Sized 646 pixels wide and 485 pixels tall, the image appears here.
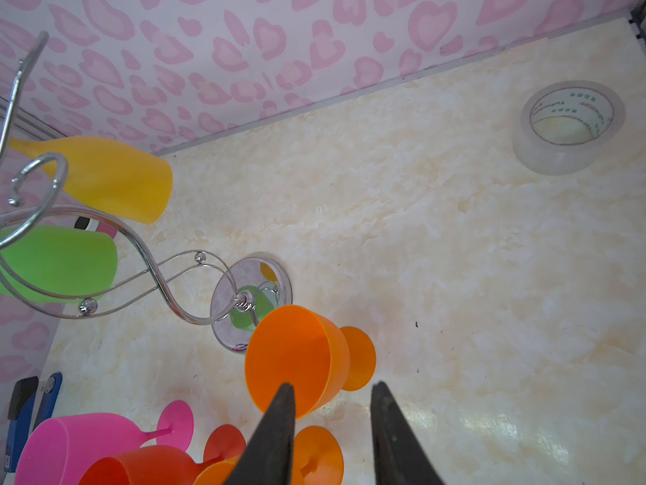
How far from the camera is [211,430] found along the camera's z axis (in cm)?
40.7

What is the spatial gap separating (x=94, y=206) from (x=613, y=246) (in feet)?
1.881

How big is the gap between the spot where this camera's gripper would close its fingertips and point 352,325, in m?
0.293

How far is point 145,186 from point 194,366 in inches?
11.40

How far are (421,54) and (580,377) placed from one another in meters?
0.495

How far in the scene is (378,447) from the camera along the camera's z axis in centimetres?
7.6

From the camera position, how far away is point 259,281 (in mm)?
439

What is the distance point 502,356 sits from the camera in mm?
303

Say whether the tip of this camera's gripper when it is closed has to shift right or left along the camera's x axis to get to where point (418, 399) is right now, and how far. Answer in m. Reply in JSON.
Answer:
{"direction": "right", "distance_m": 0.114}

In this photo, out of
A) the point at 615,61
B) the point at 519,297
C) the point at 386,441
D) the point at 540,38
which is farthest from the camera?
the point at 540,38

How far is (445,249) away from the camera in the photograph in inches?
14.36

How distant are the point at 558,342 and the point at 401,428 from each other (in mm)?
325

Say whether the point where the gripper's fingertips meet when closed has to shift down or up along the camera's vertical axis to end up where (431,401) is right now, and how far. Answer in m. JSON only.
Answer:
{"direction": "down", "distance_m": 0.124}

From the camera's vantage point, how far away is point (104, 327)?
574 millimetres

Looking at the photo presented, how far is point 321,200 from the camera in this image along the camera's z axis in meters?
0.471

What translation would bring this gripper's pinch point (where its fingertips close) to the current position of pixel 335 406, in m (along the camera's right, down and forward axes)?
(0.016, 0.149, 0.258)

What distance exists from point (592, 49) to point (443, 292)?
1.282 feet

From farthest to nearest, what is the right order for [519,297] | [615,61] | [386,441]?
1. [615,61]
2. [519,297]
3. [386,441]

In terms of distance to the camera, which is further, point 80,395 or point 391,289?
point 80,395

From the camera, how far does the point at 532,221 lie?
13.21 inches

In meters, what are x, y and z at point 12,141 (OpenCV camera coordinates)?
(-0.277, -0.085, 0.249)

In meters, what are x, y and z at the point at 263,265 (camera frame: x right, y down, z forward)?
(-0.097, 0.035, 0.448)

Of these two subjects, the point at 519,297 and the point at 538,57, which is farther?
the point at 538,57

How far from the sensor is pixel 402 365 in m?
0.338

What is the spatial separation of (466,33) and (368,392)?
0.541m

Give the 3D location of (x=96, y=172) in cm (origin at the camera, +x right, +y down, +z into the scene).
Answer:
(-23.1, -6.7, 28.3)

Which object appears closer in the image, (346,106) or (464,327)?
(464,327)
